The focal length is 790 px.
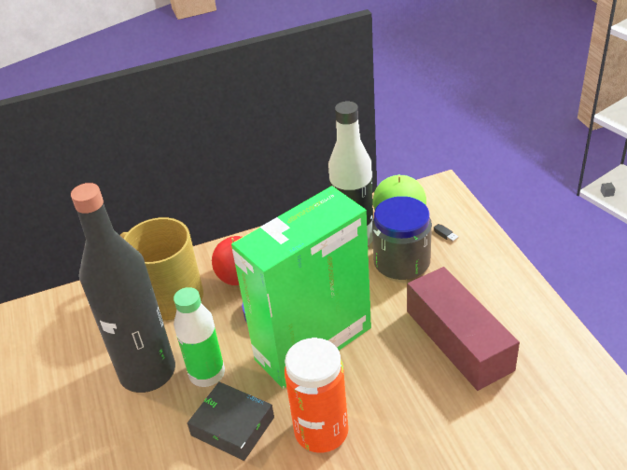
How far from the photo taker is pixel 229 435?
922mm

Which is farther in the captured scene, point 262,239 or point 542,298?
point 542,298

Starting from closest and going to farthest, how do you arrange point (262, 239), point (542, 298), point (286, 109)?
point (262, 239) → point (542, 298) → point (286, 109)

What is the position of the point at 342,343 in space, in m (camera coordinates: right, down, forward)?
(0.038, 0.142, 1.036)

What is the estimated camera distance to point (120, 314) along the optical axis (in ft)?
3.000

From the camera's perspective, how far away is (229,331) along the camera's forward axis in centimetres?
107.9

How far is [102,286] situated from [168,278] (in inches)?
6.75

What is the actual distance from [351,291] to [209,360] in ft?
0.643

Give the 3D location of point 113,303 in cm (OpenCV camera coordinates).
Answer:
(-22.8, 7.8, 90.1)

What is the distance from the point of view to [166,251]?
1.135 m

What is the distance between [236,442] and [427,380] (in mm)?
252

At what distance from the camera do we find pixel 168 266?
1.039 meters

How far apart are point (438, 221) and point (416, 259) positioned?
0.447 feet

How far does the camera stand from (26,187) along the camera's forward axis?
144.6cm

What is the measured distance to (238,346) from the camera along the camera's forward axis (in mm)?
1058

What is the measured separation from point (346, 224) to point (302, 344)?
0.148m

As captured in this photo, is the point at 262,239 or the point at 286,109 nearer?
the point at 262,239

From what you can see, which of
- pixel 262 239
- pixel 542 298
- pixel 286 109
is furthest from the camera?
pixel 286 109

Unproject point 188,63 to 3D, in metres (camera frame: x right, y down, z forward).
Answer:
(-0.223, -0.304, 1.406)

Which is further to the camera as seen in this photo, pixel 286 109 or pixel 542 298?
pixel 286 109

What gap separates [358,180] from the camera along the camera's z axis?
43.05 inches

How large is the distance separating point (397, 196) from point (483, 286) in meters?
0.181

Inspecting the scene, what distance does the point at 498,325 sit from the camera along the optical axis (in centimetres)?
97.6
